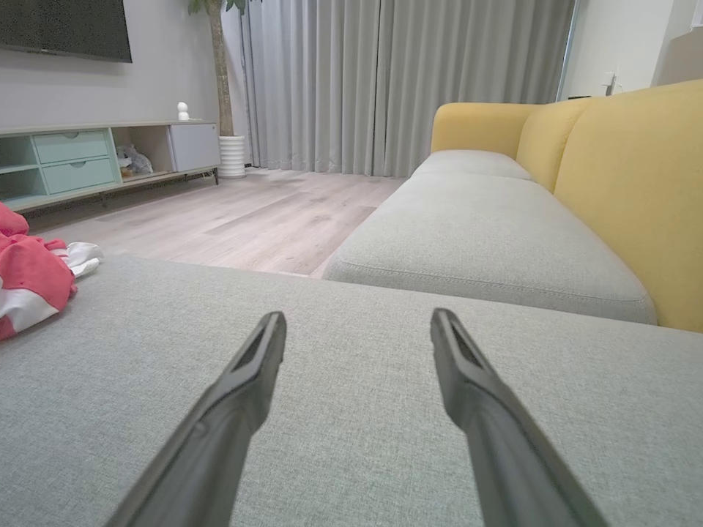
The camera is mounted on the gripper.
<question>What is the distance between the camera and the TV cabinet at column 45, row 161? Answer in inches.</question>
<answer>About 70.1 in.</answer>
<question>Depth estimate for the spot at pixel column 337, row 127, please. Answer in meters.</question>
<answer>About 3.644 m.</answer>
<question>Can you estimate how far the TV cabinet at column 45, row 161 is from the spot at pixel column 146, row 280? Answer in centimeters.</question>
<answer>About 189.8 cm.</answer>
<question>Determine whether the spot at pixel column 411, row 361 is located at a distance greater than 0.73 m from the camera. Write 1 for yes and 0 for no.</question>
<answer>0</answer>
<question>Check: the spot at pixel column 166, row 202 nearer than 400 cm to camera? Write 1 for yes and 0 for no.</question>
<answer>1</answer>
